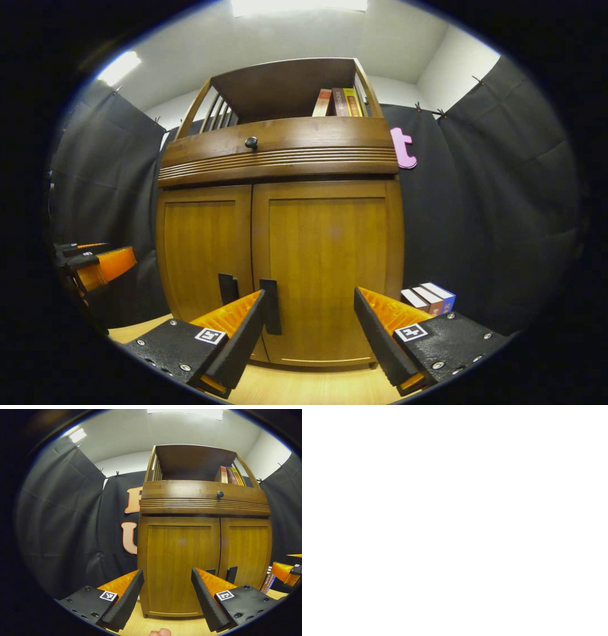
Distance, the brown wooden shoe cabinet near <202, 500> to the round black knob near <220, 493>, in inches? Roughly is fine.
3 inches
How far would I have to move to get from the point at <102, 492> to the point at <144, 596> in a straight line, in inches? Roughly is fine.
44 inches
Please compare the point at <102, 492> and the round black knob near <220, 493> and say which is nearer to the camera.
the round black knob near <220, 493>
is the camera less than 9 inches away from the brown wooden shoe cabinet near <202, 500>
no
What's the camera depth reading for the point at <112, 509>, in inches? Roughly is fine.
39 inches
